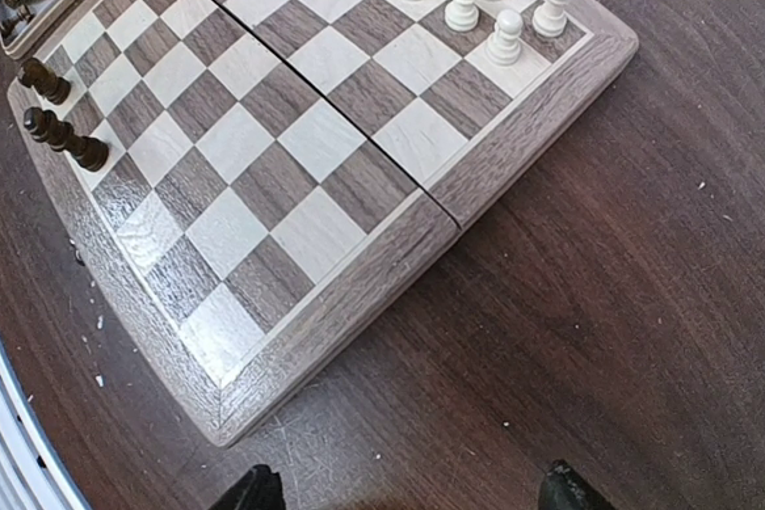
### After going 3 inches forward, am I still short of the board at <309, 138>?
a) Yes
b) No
a)

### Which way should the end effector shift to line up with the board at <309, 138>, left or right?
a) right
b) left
b)

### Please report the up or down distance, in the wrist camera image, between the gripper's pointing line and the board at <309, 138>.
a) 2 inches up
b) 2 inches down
a)

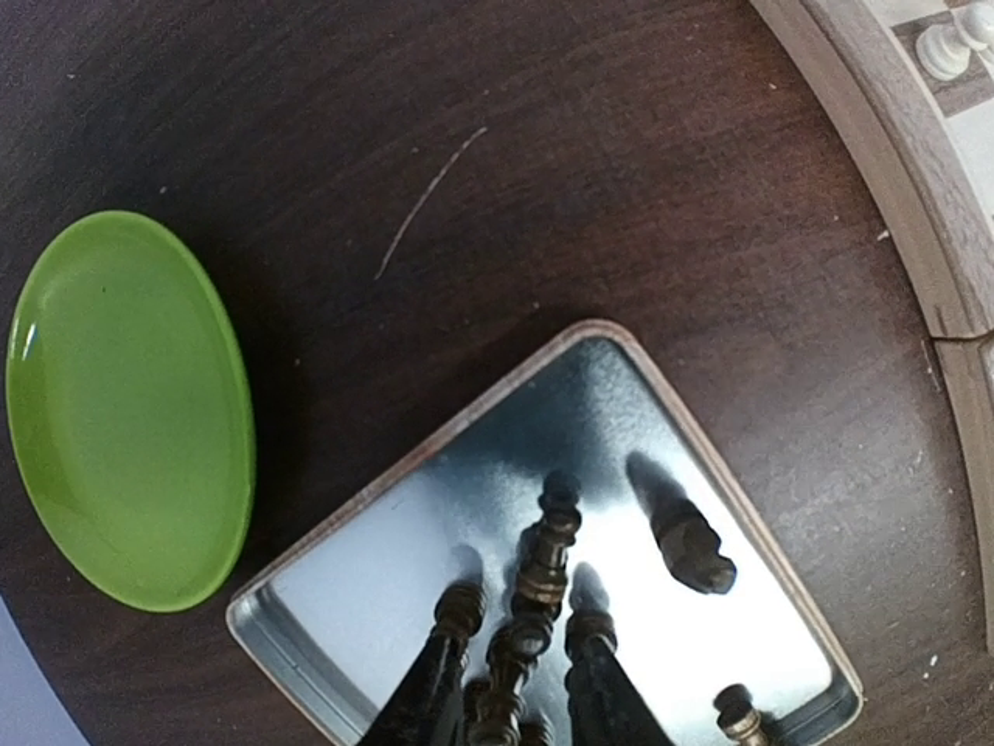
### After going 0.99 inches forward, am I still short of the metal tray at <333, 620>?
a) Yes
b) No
a)

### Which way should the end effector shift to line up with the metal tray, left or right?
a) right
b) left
b)

